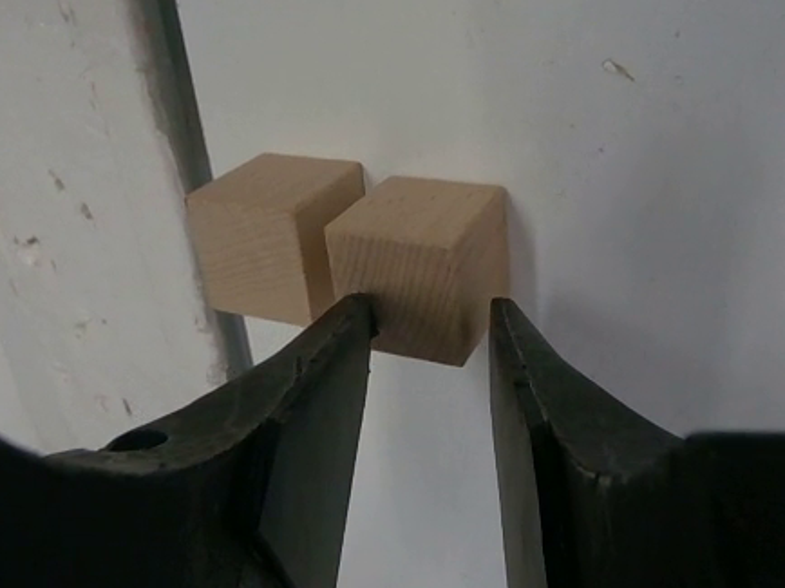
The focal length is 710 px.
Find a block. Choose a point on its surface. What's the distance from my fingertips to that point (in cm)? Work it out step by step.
Where the fingertips would meet: at (426, 312), depth ~ 14.9 cm
Block: at (420, 245), depth ~ 14.2 cm
Ahead = object depth - fingertip depth = 14.2 - 14.9 = -0.7 cm
Right of the fingertips ~ -0.1 cm
Down from the fingertips ~ -1.4 cm
Total distance = sqrt(ahead**2 + right**2 + down**2) = sqrt((-0.7)**2 + (-0.1)**2 + (-1.4)**2) = 1.6 cm
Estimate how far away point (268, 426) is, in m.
0.081
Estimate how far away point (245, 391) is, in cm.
9.3
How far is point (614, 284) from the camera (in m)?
0.159
